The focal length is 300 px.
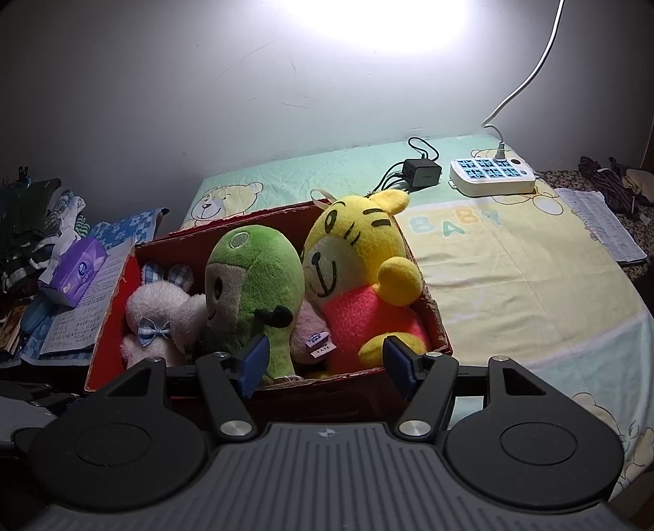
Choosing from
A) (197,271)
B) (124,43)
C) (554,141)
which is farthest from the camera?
(554,141)

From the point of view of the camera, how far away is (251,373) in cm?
10.1

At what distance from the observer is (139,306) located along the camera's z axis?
0.252m

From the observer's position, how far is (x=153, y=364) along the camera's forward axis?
0.256ft

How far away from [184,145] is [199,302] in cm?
55.5

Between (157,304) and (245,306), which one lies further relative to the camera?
(157,304)

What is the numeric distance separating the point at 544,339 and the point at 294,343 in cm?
29.6

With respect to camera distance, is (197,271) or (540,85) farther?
(540,85)

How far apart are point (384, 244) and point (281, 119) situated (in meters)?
0.533

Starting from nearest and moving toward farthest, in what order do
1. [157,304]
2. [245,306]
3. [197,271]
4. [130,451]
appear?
1. [130,451]
2. [245,306]
3. [157,304]
4. [197,271]

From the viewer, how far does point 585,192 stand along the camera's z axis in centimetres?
65.4

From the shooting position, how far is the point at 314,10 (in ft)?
1.506

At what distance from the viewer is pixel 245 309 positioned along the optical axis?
0.191m

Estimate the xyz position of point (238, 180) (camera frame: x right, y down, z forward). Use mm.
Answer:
(-205, -191, 655)

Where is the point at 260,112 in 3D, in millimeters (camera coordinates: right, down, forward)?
(-154, -341, 614)

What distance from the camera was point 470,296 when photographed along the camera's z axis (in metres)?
0.359

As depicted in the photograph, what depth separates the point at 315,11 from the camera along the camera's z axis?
46.1 centimetres

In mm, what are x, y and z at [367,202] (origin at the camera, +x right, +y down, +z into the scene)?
(32, -51, 246)

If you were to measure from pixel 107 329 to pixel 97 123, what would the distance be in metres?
0.633

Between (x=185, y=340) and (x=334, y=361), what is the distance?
13.0 cm

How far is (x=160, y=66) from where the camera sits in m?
0.489

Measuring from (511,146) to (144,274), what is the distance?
3.003ft
